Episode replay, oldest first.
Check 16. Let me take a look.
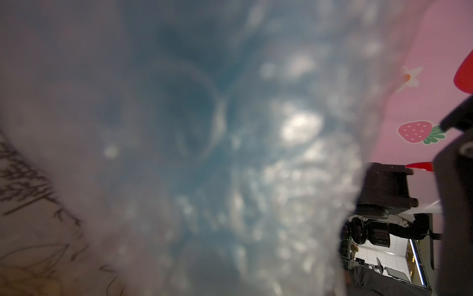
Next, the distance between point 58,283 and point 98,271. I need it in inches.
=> Approx. 0.5 inches
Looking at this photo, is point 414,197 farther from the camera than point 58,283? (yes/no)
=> Yes
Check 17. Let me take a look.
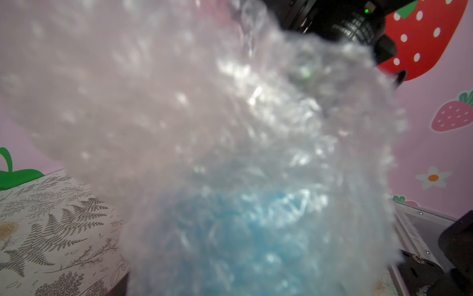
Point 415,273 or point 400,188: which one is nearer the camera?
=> Point 415,273
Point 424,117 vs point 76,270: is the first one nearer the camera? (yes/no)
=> No
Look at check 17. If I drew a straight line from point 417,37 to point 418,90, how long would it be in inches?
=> Approx. 4.4 inches
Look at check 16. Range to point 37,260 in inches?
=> Approx. 2.2 inches
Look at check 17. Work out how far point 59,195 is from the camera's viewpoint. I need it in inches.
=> Approx. 12.9 inches
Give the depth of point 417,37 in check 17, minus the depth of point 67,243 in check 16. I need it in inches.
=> 10.9 inches
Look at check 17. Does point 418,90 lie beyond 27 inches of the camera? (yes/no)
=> No
